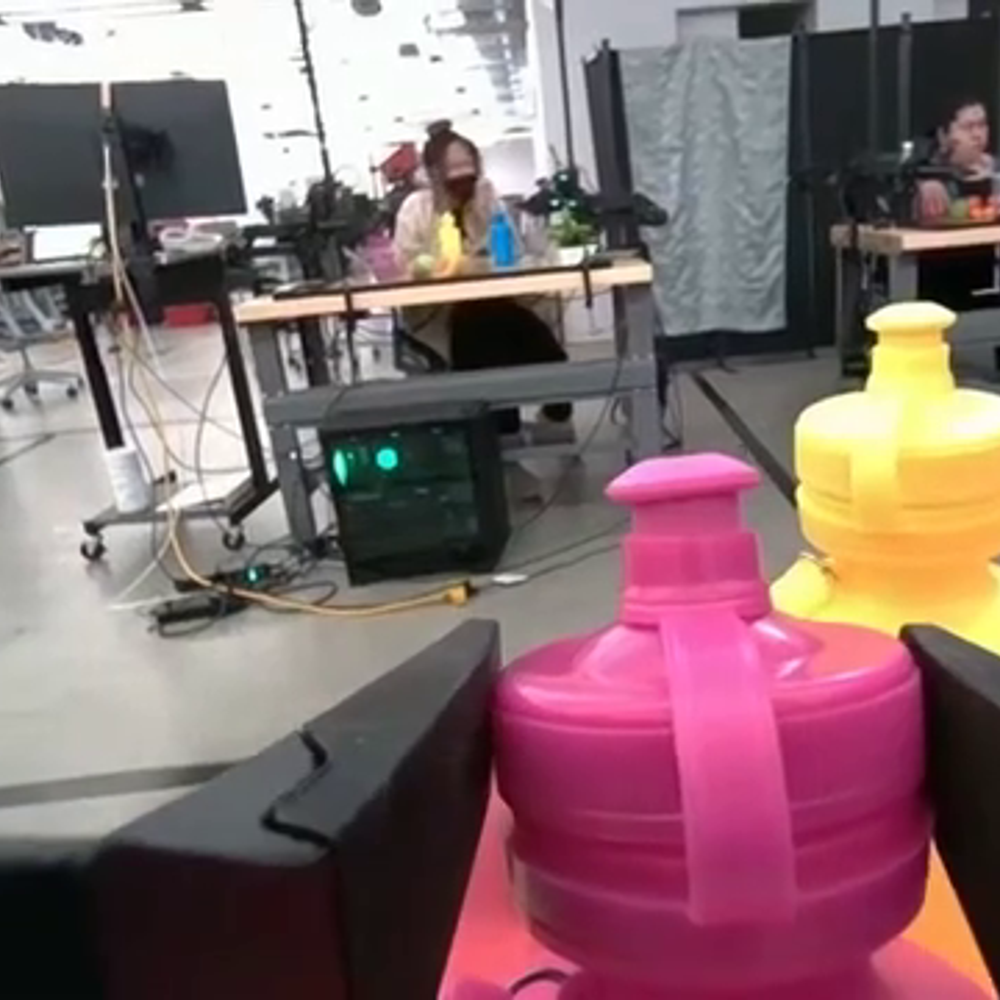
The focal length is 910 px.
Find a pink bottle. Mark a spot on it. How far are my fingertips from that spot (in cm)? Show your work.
Where the fingertips would meet: pixel (701, 658), depth ≈ 10.9 cm
Pink bottle: pixel (709, 726), depth ≈ 8.0 cm
Ahead = object depth - fingertip depth = 8.0 - 10.9 = -2.9 cm
Right of the fingertips ≈ -0.2 cm
Down from the fingertips ≈ 0.1 cm
Total distance = √(ahead² + right² + down²) = √((-2.9)² + (-0.2)² + 0.1²) = 2.9 cm
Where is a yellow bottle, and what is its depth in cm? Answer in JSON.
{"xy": [912, 448], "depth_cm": 17.2}
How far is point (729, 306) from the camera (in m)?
5.340
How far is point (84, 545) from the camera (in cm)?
319.4
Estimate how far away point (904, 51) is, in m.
4.714
